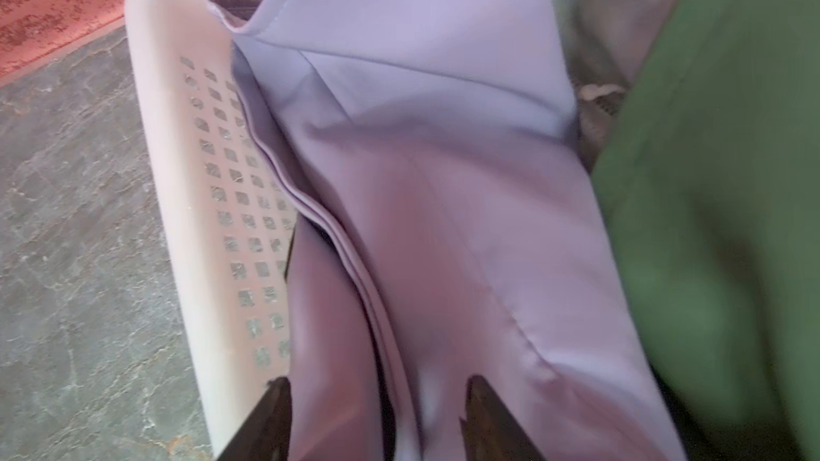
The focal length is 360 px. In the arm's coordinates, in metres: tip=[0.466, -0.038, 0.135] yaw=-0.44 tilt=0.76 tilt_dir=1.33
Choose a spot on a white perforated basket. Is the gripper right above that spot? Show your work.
White perforated basket: pixel (225, 211)
Where the gripper would land: (408, 348)
Error right in the image ≈ -0.061 m
Error up in the image ≈ 0.056 m
Image right, in the arm's axes = (cos(yaw), sin(yaw)) = (cos(-0.44), sin(-0.44)) = (0.905, -0.426)
Image up, in the arm's axes = (-sin(yaw), cos(yaw)) = (0.426, 0.905)
Move = error right * image right + error up * image up = -0.061 * (0.905, -0.426) + 0.056 * (0.426, 0.905) = (-0.031, 0.077) m
Goal = tip + move = (0.466, -0.038) + (-0.031, 0.077) = (0.435, 0.039) m
Length of the move = sqrt((-0.031)^2 + 0.077^2) = 0.083 m
Lined up (within 0.02 m)? 0.083 >= 0.02, so no
